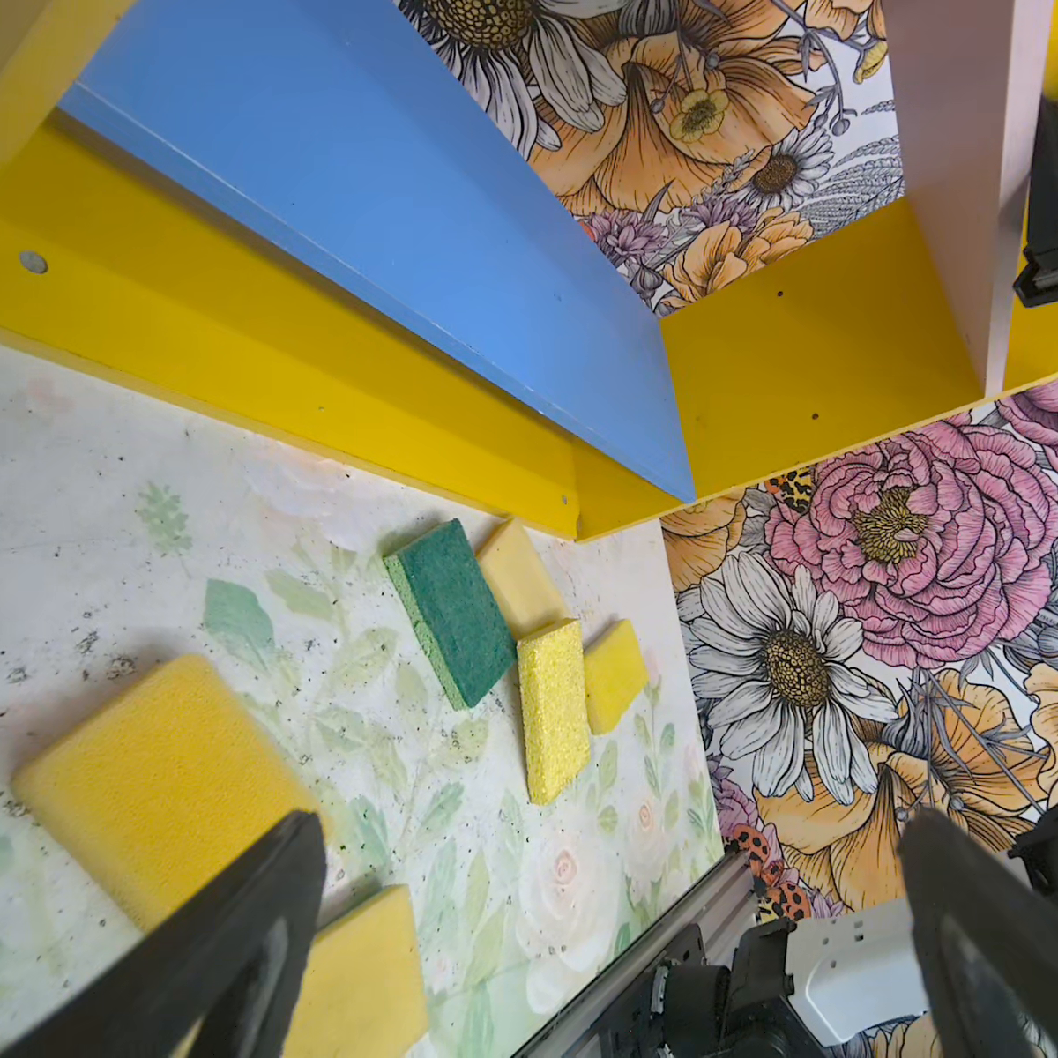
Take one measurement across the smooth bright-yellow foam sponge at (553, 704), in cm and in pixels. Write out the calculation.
Actual size ≈ 12.6 cm
Edges: (548, 627), (560, 791)
Size in pixels = √((560 − 548)² + (791 − 627)²) = 164 px
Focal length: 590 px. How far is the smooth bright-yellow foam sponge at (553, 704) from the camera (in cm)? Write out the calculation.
Depth = focal length × actual size ÷ size in pixels = 590 × 12.6 ÷ 164 = 45.3 cm
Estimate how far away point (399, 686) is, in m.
0.391
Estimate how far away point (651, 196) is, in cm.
73.1
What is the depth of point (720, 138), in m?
0.677
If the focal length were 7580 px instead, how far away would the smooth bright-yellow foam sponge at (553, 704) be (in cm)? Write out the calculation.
Depth = focal length × actual size ÷ size in pixels = 7580 × 12.6 ÷ 164 = 582.4 cm
